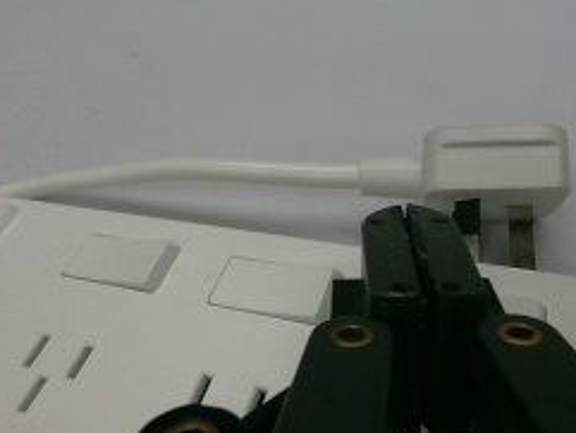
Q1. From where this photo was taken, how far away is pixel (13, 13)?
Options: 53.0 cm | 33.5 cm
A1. 33.5 cm

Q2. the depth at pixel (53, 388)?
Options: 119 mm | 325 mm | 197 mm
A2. 119 mm

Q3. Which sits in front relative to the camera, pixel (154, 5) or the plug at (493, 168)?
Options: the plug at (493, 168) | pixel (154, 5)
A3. the plug at (493, 168)

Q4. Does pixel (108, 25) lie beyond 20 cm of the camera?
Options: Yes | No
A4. Yes

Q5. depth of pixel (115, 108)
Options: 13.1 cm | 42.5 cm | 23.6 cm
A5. 23.6 cm

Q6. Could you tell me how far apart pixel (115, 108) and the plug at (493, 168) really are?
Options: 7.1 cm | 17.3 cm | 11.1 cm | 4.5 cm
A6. 17.3 cm

